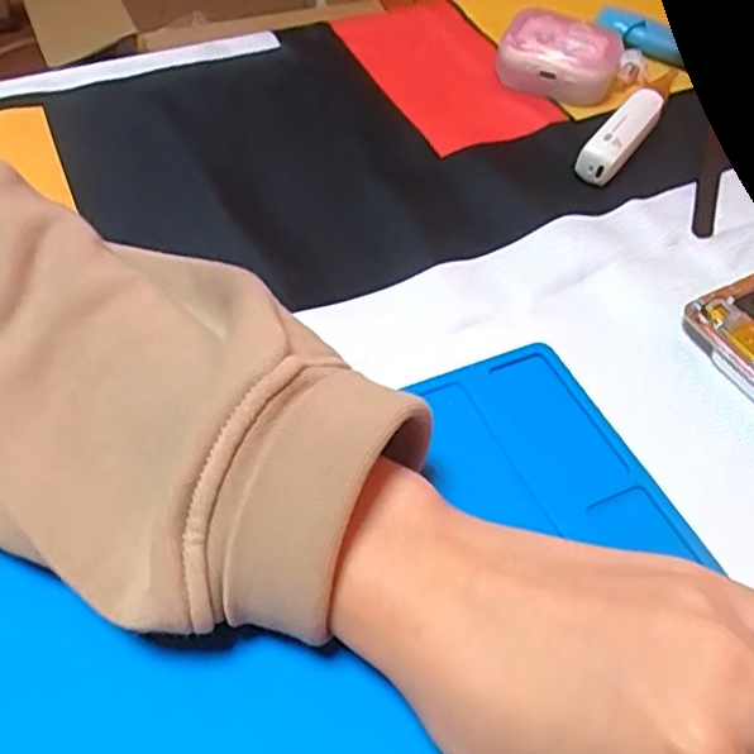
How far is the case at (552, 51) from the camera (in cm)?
40.4
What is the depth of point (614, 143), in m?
0.355
